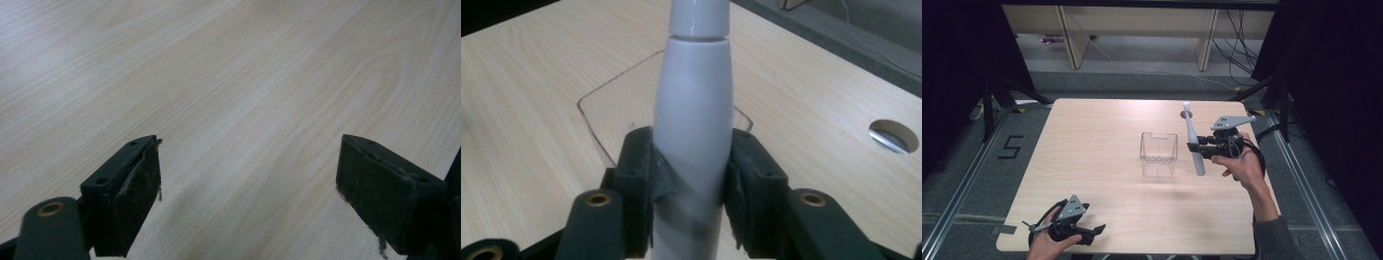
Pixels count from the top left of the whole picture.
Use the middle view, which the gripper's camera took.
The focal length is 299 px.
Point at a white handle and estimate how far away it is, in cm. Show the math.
Location: (693, 117)
Opposite edges: (653, 130), (731, 131)
Span in the image = sqrt((731 - 653)^2 + (131 - 130)^2) = 78 px
True span ≈ 2.3 cm
Distance = focal length * true span / span in the image = 299 * 2.3 / 78 = 8.8 cm
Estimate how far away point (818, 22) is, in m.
1.441
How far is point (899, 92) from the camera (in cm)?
37.7
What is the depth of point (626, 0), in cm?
55.1
